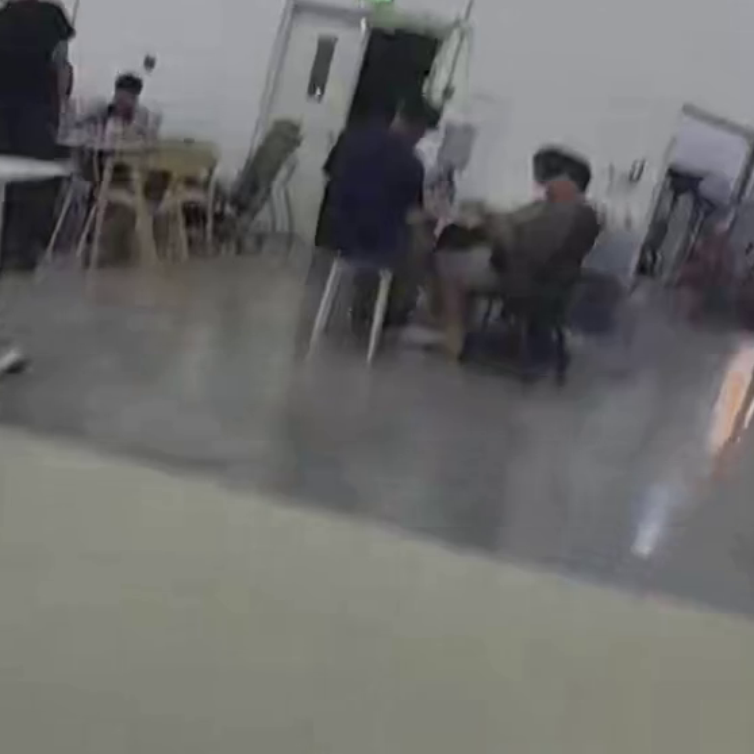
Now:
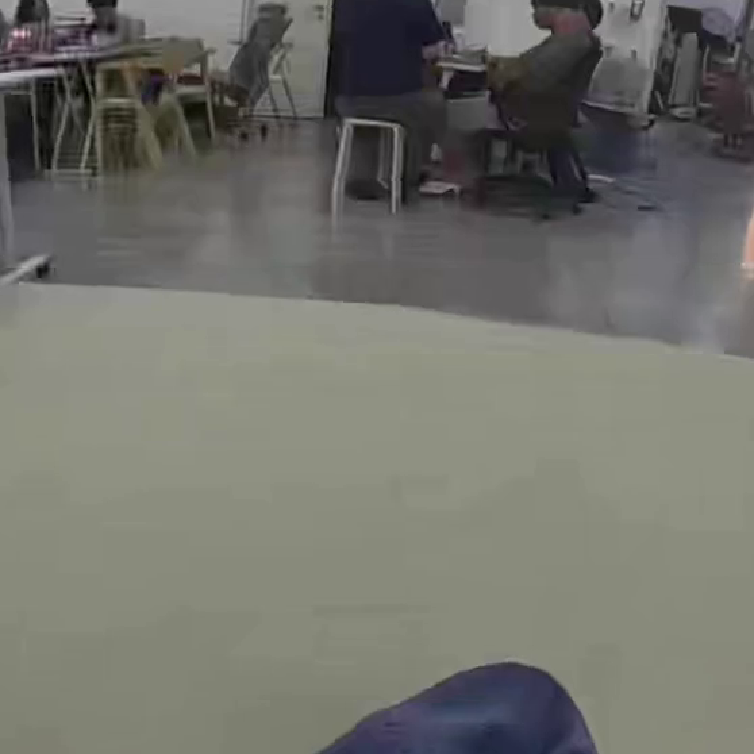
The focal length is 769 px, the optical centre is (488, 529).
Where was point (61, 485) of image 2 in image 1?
out of view
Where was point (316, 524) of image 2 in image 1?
out of view
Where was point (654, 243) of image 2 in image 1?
[621, 414]
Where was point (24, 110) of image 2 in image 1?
[28, 195]
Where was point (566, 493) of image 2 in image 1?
out of view
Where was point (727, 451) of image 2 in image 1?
[645, 717]
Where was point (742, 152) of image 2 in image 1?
[721, 319]
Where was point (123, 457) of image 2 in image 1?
[51, 666]
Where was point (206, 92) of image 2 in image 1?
[208, 199]
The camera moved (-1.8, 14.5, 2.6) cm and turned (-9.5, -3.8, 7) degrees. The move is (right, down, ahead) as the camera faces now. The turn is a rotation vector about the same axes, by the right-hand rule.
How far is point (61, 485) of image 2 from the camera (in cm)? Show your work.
In image 1: out of view, so can't triangulate
Estimated depth ≈ 67.2 cm
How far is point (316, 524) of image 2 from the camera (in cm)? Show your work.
In image 1: out of view, so can't triangulate
Estimated depth ≈ 68.2 cm
